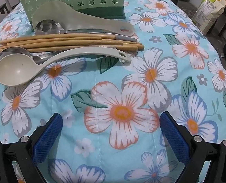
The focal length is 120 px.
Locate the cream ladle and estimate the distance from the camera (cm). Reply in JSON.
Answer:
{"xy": [13, 71], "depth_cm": 11.2}

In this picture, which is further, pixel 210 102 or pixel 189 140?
pixel 210 102

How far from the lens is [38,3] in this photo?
13.0 cm

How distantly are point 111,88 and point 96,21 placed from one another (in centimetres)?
10.4

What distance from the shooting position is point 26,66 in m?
0.12

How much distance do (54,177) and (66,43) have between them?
6.09 inches

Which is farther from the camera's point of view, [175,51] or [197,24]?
[197,24]

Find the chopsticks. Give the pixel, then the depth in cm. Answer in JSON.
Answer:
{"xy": [64, 42], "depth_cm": 14.0}

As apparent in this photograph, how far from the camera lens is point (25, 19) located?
18.3 centimetres

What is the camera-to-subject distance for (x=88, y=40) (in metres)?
0.14

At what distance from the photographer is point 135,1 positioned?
0.658ft

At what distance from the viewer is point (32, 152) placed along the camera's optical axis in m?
0.06

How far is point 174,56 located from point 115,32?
8.9 cm

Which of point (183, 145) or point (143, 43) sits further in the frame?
point (143, 43)

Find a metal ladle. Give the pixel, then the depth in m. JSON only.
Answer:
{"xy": [13, 49], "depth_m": 0.125}

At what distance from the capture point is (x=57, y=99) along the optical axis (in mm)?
113

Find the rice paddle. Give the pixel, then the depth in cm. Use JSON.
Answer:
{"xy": [76, 17], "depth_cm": 15.0}

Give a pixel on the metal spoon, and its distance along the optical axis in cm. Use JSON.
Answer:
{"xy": [46, 27], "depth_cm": 14.9}

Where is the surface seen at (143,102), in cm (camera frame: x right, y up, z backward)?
(2.9, -1.1, -11.4)

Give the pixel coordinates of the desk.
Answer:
[214, 100]

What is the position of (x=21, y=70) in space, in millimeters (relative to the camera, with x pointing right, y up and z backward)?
(-115, 23, -117)

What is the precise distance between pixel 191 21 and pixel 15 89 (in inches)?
13.72

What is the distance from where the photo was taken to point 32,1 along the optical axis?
12.2cm
